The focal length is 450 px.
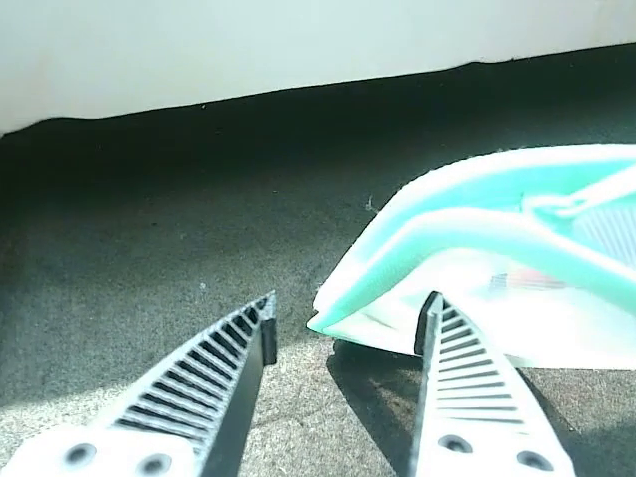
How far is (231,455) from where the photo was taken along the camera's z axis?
0.316ft

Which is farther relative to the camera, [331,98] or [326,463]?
[331,98]

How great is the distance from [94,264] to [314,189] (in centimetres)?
17.9

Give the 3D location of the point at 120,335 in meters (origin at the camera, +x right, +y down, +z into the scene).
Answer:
(-0.130, 0.064, 0.300)

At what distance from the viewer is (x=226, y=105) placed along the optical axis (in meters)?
0.449

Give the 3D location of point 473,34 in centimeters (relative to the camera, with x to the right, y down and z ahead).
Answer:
(14.8, -19.4, 43.0)

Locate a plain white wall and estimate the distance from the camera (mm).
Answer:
(300,40), 402 mm

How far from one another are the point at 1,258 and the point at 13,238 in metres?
0.019

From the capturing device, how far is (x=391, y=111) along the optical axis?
0.446m

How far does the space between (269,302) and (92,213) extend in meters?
0.286

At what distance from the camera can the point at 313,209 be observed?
370 mm

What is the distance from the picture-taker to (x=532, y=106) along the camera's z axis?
452mm

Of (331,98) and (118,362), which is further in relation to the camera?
(331,98)

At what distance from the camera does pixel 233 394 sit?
0.321 ft

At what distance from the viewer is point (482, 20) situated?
420mm

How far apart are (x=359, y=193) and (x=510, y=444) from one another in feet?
1.035

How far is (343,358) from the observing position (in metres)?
0.292
